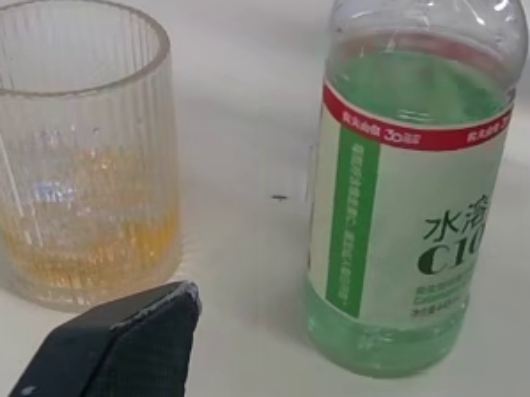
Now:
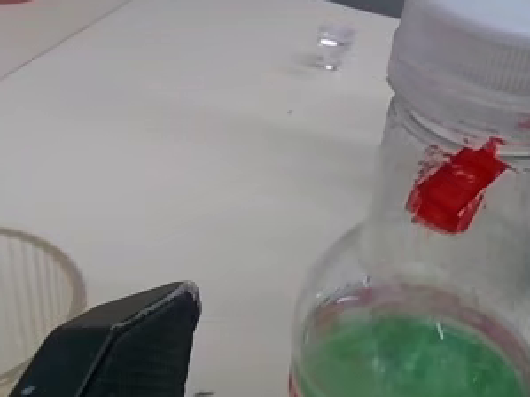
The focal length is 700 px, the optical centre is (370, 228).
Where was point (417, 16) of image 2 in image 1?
out of view
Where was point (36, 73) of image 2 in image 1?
out of view
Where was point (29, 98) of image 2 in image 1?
out of view
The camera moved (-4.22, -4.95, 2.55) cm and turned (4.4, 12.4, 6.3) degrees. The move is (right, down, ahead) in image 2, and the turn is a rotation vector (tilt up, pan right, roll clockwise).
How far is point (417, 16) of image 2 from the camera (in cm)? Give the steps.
In image 1: out of view, so can't triangulate
Estimated depth: about 11.9 cm
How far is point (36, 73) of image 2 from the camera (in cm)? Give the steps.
In image 1: out of view, so can't triangulate
Estimated depth: about 48.3 cm
